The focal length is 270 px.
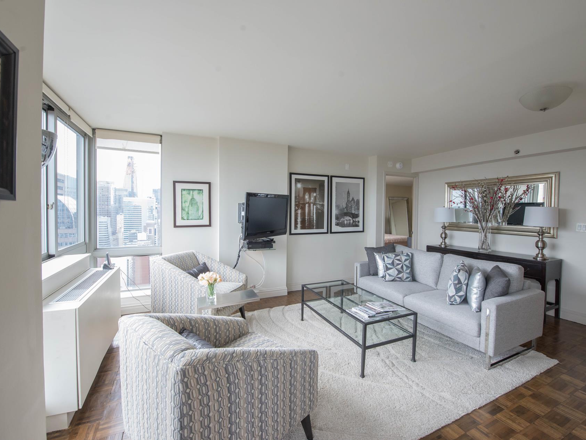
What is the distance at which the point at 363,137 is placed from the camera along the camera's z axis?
3.91 meters

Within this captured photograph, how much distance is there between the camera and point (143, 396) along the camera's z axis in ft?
4.29

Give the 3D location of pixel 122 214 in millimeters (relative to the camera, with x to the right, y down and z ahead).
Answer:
(-2371, -79, 3791)

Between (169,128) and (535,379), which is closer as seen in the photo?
(535,379)

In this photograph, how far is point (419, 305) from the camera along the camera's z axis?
2.94 meters

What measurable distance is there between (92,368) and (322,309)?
2149mm

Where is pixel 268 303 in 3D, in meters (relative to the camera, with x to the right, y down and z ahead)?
(-0.36, 1.25, 4.08)

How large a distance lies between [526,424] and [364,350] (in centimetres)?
110

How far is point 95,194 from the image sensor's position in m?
3.62

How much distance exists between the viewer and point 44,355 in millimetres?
1626

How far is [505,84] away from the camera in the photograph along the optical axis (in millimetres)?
2240

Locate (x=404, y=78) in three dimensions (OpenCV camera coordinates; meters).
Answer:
(0.91, -1.15, 2.19)

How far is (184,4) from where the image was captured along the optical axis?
1452mm

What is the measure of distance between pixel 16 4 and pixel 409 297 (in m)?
3.55

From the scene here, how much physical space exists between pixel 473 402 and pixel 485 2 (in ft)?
8.45

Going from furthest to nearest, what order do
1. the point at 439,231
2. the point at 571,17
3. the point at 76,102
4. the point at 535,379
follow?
the point at 439,231 → the point at 76,102 → the point at 535,379 → the point at 571,17

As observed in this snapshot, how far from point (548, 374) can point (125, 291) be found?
4761 millimetres

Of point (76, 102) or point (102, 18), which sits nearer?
point (102, 18)

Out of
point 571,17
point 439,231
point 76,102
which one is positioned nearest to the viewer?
point 571,17

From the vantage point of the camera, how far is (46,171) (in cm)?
246

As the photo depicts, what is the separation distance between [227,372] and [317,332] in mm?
2068

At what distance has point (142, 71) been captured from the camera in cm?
214

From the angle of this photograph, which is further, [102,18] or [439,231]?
[439,231]
